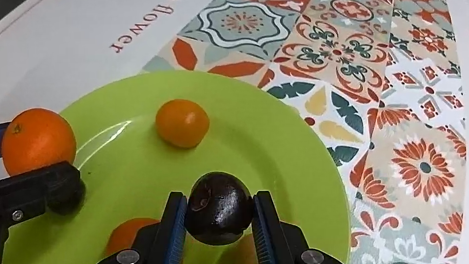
Suppose a half-photo thumbnail must exclude the part of the green plate at pixel (136, 188). Which half, right or left, should it show?
(1) left (2) right
Answer:
(2)
In normalised coordinates running from -1 at the left edge to +1 at the right edge, is the green plate at pixel (136, 188)'s horizontal coordinate positive or negative?
(1) negative (2) positive
Answer:
(1)
Pulled directly away from the camera, would the dark plum lead the way ahead of the small mandarin at pixel (181, 122)?
(1) yes (2) no
Answer:
(2)
Calling sorted(objects, key=lambda o: o.y) on pixel coordinates with y pointing down, which is last, the dark plum or the small mandarin at pixel (181, 122)?
(1) the dark plum (2) the small mandarin
Answer:
(1)
